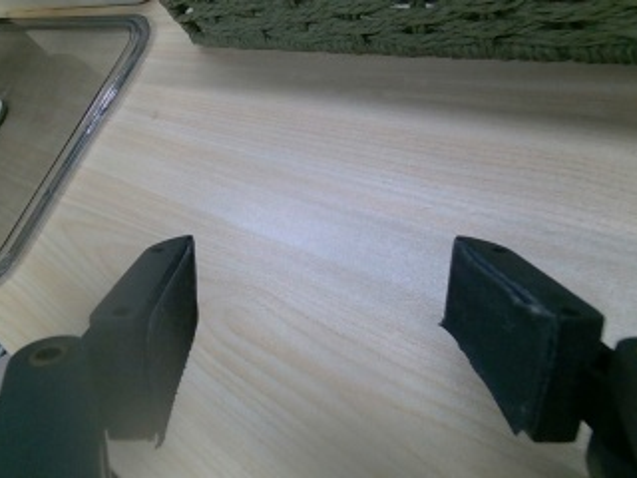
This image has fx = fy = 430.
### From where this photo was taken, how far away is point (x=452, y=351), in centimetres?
around 13.0 centimetres

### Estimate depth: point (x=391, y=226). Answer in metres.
around 0.153 metres

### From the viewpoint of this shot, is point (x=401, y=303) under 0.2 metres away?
yes

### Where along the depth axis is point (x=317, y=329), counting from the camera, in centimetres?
around 15.0 centimetres

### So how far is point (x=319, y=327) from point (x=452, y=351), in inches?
around 1.7 inches

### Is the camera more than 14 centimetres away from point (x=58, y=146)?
yes

